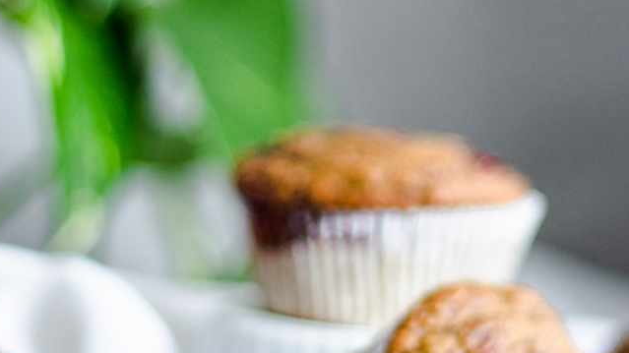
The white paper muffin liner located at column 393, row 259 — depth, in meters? The camera is 0.51 m from the white paper muffin liner located at column 393, row 259.
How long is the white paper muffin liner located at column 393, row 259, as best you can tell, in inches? I'd put the white paper muffin liner located at column 393, row 259 at 3 in.
